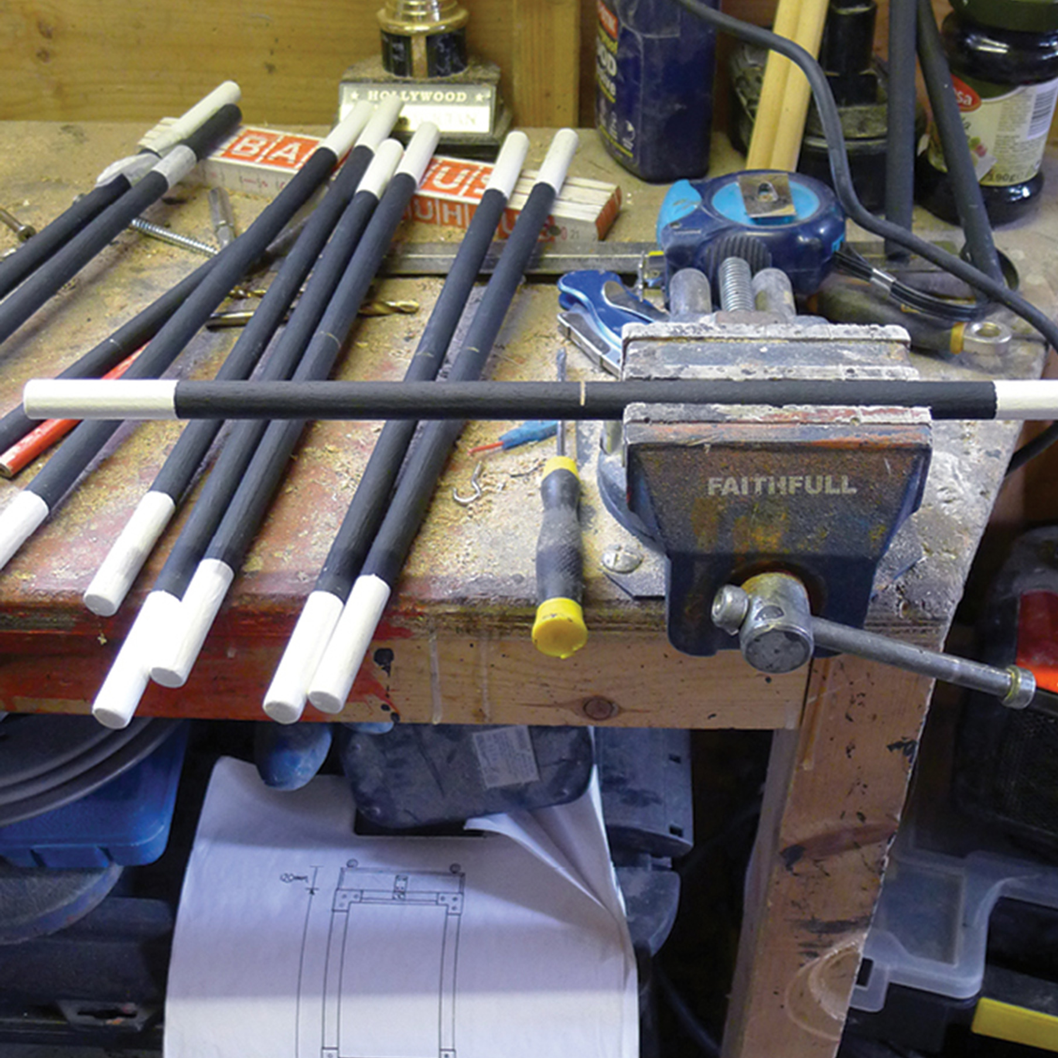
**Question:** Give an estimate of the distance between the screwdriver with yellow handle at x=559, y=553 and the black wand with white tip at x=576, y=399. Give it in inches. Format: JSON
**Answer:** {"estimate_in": 3.1}

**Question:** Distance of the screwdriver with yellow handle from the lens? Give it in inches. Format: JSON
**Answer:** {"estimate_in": 21.4}

